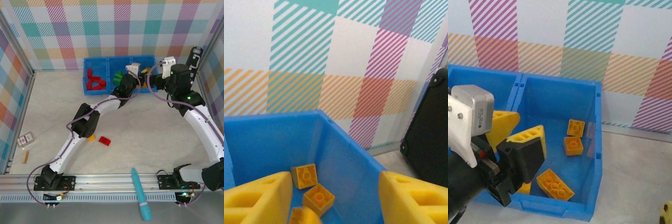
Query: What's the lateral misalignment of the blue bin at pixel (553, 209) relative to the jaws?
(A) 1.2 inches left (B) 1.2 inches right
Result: (B) 1.2 inches right
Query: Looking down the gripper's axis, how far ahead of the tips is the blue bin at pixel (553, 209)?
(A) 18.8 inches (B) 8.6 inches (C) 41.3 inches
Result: (B) 8.6 inches
